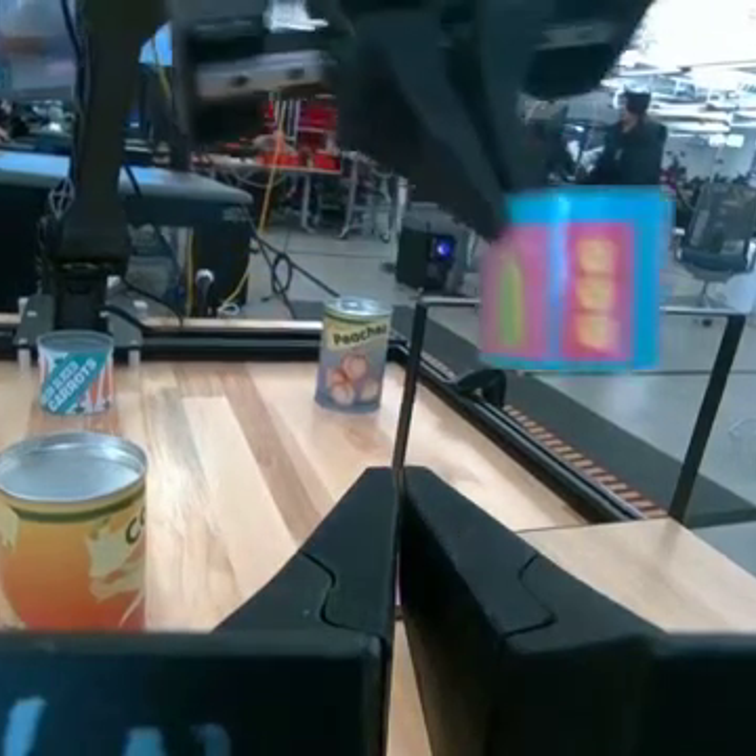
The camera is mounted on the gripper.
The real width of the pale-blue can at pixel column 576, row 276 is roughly 2.2 inches.
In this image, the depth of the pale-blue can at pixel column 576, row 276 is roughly 8.4 inches.
